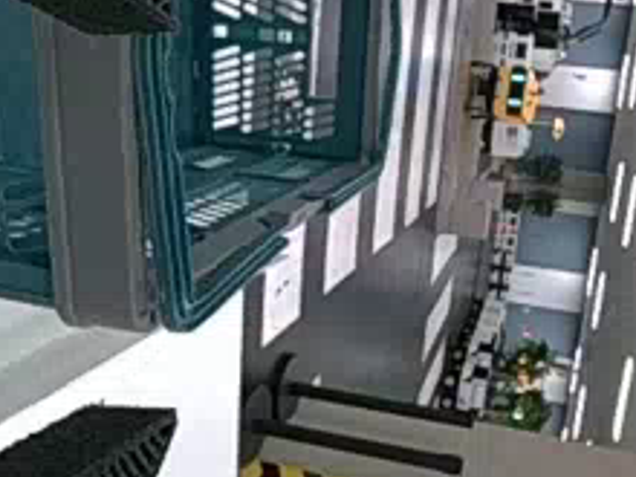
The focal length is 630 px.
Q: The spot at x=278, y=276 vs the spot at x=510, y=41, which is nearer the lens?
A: spot at x=278, y=276
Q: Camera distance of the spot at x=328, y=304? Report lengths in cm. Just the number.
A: 348
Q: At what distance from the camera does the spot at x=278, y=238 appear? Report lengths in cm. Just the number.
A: 33
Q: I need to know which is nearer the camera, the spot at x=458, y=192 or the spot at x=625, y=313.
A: spot at x=458, y=192
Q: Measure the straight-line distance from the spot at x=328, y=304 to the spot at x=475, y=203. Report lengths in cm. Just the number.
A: 366
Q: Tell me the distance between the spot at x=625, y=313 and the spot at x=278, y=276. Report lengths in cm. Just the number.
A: 761
